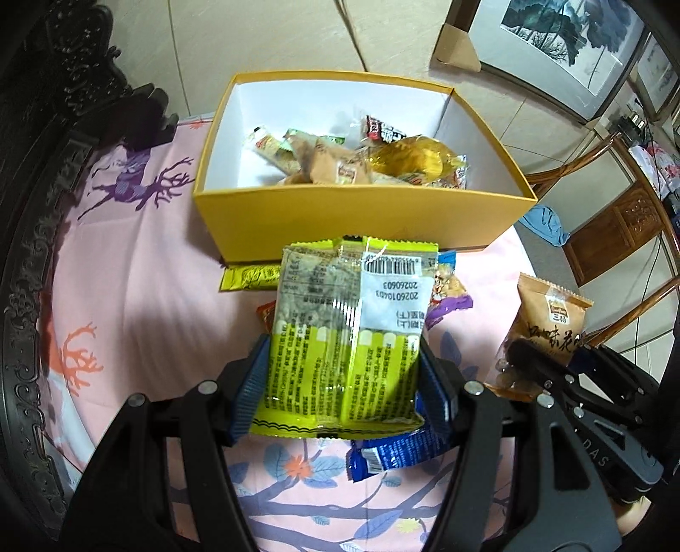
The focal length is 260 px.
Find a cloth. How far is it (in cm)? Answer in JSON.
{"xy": [542, 219], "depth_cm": 71.2}
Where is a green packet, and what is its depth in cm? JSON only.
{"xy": [352, 301], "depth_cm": 10.8}
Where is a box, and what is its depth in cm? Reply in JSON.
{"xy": [251, 217], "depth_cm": 18.9}
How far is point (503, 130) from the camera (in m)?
0.553
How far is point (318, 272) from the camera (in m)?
0.113
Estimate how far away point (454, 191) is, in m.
0.189
